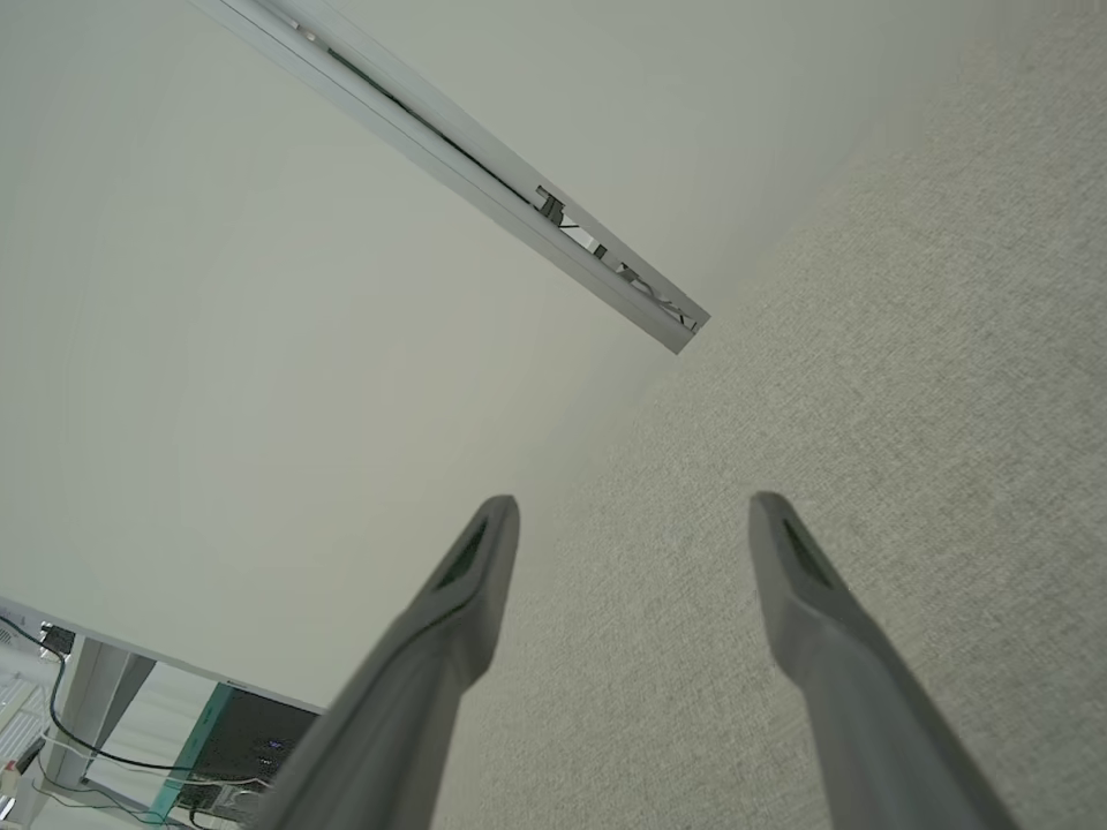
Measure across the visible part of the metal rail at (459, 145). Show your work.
Physical size ≈ 7.3 cm
Opposite edges: (436, 178), (477, 122)
Size in the image = √((477 - 436)² + (178 - 122)²) = 69 px
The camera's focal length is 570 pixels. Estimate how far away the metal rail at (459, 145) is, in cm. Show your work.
Depth = focal length · physical size / size in the image = 570 · 7.3 / 69 = 60.3 cm
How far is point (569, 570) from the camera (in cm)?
36.7
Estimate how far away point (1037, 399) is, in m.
0.168
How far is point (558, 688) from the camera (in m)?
0.300
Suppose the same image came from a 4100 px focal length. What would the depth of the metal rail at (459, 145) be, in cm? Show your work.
Depth = focal length · physical size / size in the image = 4100 · 7.3 / 69 = 433.8 cm
